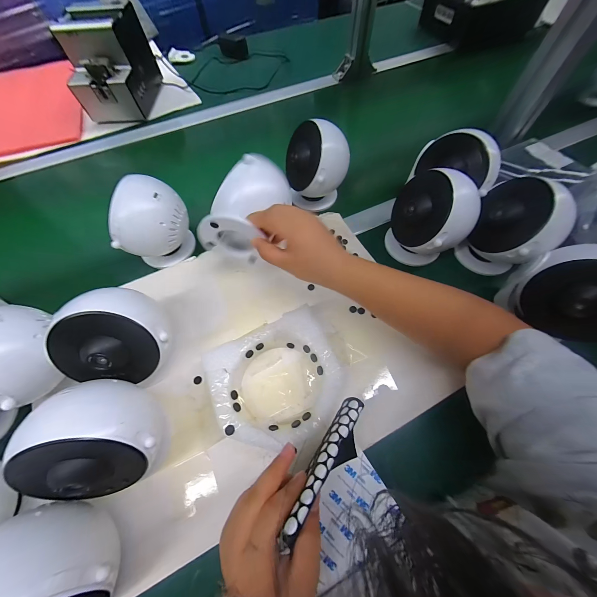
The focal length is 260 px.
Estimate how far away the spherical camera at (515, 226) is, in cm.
34.9
